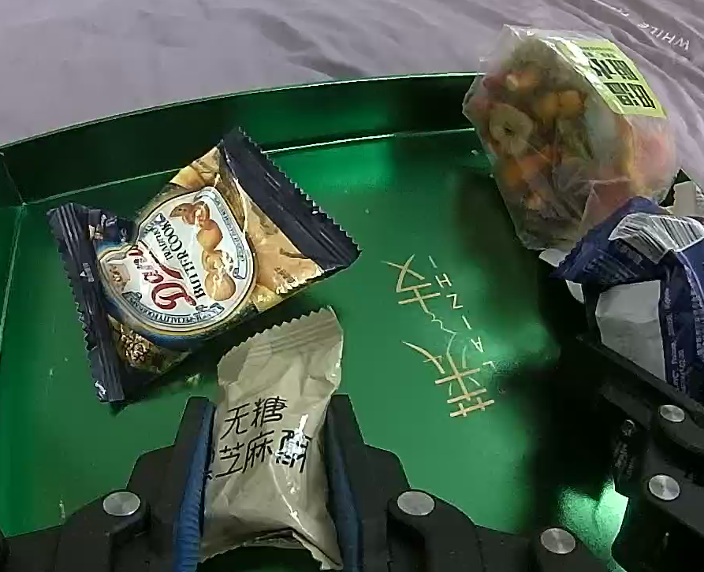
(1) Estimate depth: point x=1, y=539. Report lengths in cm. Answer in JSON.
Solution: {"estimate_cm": 5.5}
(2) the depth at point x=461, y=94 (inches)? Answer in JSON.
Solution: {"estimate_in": 8.5}
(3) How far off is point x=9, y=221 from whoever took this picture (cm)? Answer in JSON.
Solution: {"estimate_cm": 15.6}
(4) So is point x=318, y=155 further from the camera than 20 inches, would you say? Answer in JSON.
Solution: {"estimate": false}
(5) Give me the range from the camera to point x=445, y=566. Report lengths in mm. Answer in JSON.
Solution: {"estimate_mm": 64}
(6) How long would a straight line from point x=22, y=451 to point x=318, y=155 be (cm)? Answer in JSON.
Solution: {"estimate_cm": 16.1}
